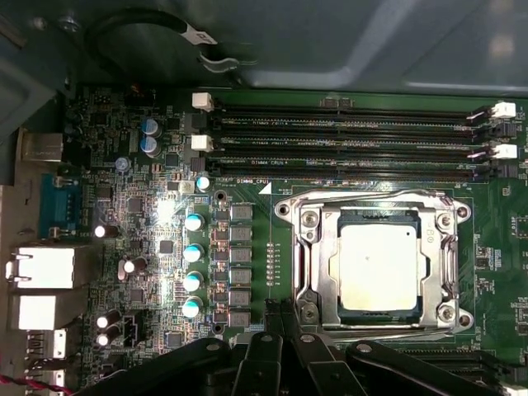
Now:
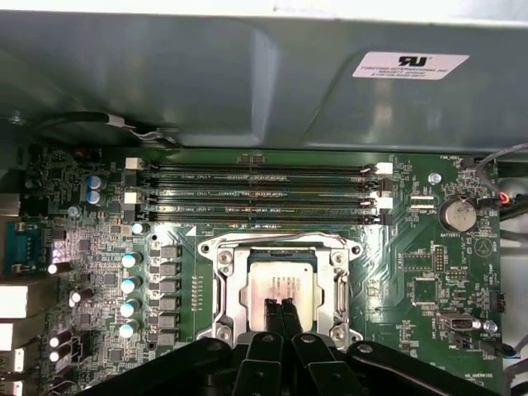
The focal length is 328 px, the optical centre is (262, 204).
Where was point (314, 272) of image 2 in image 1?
[418, 237]
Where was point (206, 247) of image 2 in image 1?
[283, 208]
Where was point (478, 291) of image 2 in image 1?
out of view
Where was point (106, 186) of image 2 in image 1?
[162, 133]
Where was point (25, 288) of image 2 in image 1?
[72, 251]
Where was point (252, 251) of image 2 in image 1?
[342, 212]
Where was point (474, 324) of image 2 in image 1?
out of view
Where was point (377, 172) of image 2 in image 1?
[495, 114]
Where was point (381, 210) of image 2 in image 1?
[501, 161]
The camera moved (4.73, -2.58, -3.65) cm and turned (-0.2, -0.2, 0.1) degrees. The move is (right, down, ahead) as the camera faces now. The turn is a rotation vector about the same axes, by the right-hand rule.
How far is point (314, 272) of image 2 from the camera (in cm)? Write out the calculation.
Same point in image 1: (418, 237)
Lens distortion: small
Corrected for the turn = (418, 237) rotated by (0.2, 0.2, -0.1) degrees = (419, 236)
Disparity in x = 419 − 314 = 105 px
Pixels from centre = 419 − 262 = 157 px
Depth = (focal length × move right − pixels from centre × move ahead) / disparity = (328 × 4.73 − 157 × (-3.65)) / 105 = (1551.44 − (-573.05)) / 105 = 2124.49 / 105 = 20.2 cm
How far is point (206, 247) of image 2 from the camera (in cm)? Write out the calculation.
Same point in image 1: (283, 208)
Lens distortion: small
Corrected for the turn = (283, 208) rotated by (0.2, 0.2, -0.1) degrees = (284, 207)
Disparity in x = 284 − 206 = 78 px
Pixels from centre = 284 − 262 = 22 px
Depth = (focal length × move right − pixels from centre × move ahead) / disparity = (328 × 4.73 − 22 × (-3.65)) / 78 = (1551.44 − (-80.3)) / 78 = 1631.74 / 78 = 20.9 cm
